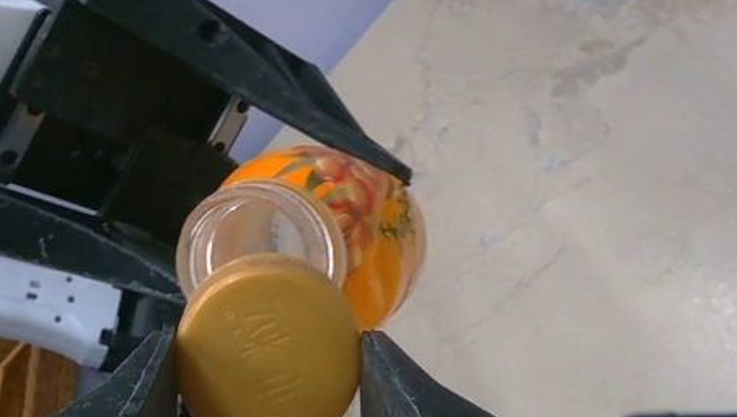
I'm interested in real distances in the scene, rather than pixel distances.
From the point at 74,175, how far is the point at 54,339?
1.098ft

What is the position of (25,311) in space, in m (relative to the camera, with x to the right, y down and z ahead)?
(-0.263, 0.080, 0.519)

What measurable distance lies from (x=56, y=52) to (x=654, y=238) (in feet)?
1.173

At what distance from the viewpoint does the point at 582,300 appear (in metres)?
0.459

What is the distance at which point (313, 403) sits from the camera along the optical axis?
141 millimetres

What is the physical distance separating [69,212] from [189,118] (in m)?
0.059

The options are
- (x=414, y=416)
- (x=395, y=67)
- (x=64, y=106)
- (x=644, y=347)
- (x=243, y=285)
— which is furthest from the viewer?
(x=395, y=67)

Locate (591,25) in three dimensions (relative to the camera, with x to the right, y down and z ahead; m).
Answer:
(0.167, -0.139, 0.551)

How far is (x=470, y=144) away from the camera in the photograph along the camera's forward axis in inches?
23.14

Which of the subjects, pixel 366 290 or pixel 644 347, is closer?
pixel 366 290

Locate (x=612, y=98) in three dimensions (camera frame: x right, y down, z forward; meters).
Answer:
(0.166, -0.077, 0.508)

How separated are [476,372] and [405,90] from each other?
293 millimetres

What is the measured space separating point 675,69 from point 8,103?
1.361 ft

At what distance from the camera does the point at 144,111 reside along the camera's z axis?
250mm

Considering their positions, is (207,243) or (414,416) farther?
(207,243)

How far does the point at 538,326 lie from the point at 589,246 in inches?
2.37

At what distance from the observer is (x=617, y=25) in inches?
20.95

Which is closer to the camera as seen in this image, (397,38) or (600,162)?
(600,162)

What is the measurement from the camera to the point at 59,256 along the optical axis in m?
0.230

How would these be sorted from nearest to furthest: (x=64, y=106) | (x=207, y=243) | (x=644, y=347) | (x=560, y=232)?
1. (x=207, y=243)
2. (x=64, y=106)
3. (x=644, y=347)
4. (x=560, y=232)

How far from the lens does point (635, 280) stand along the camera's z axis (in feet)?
1.447

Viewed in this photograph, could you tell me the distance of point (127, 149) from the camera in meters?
0.256

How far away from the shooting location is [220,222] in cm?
18.6
